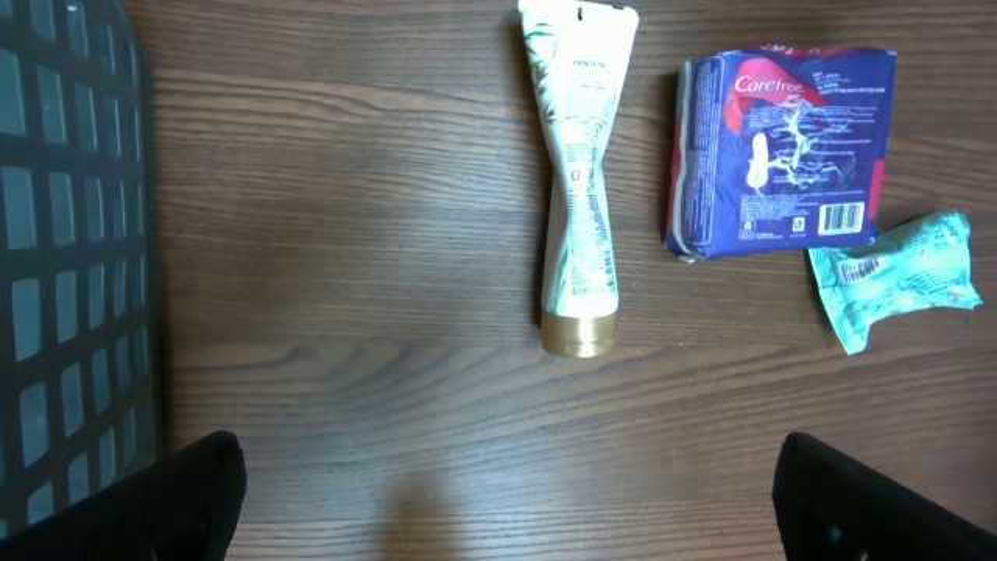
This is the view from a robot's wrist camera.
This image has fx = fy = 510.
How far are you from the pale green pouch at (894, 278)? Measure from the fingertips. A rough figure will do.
387 millimeters

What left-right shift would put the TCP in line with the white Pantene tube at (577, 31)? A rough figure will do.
Right 44 millimeters

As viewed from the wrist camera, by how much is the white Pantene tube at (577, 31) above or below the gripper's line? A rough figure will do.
Up 74 millimeters

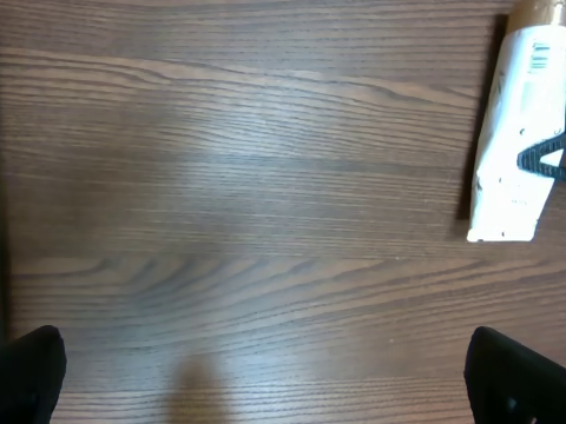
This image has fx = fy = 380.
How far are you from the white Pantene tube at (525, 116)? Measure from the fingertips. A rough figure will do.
345 millimeters

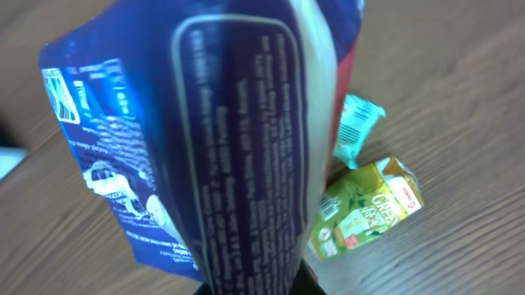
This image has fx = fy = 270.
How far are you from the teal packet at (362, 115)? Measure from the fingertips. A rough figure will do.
252 millimeters

